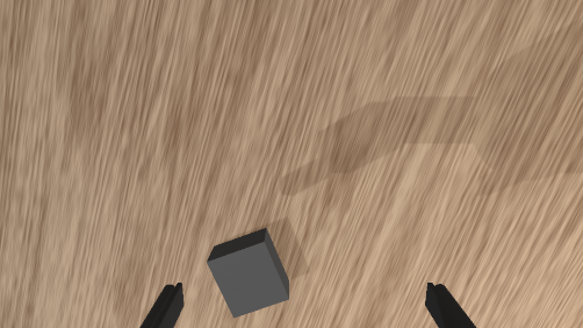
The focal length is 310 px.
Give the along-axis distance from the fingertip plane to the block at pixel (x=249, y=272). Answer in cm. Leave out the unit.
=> 4.1
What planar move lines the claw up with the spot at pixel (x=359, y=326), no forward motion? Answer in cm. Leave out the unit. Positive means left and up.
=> [-3.7, -6.7]
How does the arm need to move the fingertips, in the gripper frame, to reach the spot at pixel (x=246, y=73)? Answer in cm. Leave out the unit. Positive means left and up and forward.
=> [2.8, 8.4, 5.8]
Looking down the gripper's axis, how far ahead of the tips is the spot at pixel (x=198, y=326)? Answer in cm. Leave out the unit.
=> 5.7
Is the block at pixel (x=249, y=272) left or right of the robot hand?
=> left
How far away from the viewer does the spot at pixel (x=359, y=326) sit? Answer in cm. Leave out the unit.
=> 19.1
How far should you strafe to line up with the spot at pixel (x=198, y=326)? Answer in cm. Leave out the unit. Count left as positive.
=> 6.2
